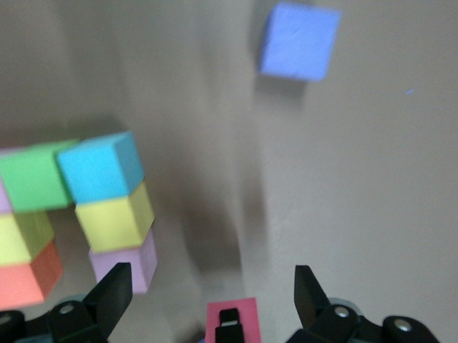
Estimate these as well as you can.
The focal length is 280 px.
[INFO] fingertip closer (the yellow block at 117,224 or the orange foam cube at 26,284): The yellow block
[INFO] gripper-closest of the purple block at 142,257 and the pink block at 247,307: The pink block
[INFO] approach-axis distance from the gripper tips to the green block at 36,186: 13.1 cm
[INFO] offset from gripper axis to the green block at 36,186: Left: 19.7 cm / up: 3.9 cm
